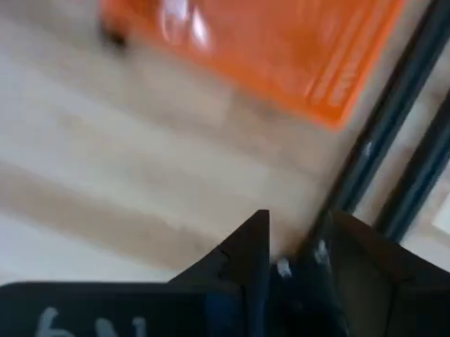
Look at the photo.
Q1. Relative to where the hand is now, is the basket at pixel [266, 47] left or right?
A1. left

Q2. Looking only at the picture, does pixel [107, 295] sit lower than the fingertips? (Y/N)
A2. Y

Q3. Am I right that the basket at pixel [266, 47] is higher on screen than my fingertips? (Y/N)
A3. Y

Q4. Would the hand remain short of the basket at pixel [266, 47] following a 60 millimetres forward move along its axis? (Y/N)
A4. Y

